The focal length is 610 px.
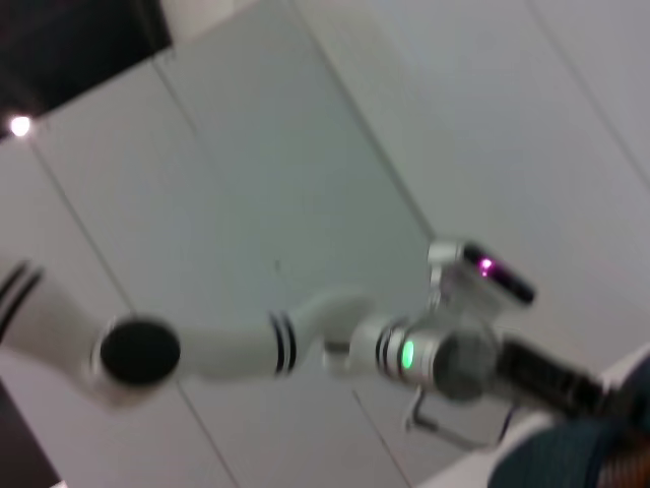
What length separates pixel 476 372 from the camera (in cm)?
42.9

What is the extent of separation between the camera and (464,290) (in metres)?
0.504

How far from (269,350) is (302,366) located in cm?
102.1

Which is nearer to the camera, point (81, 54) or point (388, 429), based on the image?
point (388, 429)

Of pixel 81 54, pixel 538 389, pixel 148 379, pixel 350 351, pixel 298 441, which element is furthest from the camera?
pixel 81 54

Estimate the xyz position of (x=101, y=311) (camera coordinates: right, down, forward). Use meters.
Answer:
(-0.577, 0.162, 1.547)

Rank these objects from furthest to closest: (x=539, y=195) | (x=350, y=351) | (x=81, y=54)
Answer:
(x=81, y=54) → (x=539, y=195) → (x=350, y=351)

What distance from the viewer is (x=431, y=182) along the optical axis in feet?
4.396

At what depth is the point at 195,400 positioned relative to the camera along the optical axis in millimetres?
1535

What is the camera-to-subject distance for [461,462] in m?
0.809

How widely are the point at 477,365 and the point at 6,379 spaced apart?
4.698 ft

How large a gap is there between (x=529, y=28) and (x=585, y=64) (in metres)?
0.092

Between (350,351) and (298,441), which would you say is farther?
(298,441)

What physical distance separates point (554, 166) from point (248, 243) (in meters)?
0.866

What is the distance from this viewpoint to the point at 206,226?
156.2 centimetres

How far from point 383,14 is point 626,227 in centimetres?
55.6

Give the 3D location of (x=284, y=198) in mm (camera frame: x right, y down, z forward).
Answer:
(-120, -123, 1568)

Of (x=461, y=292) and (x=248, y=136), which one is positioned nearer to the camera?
(x=461, y=292)

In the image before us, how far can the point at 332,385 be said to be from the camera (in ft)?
5.059

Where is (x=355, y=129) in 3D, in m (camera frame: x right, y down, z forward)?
(0.062, -0.302, 1.579)

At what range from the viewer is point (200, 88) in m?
1.584

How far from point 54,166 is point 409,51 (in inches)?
38.64

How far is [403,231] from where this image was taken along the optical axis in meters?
1.563
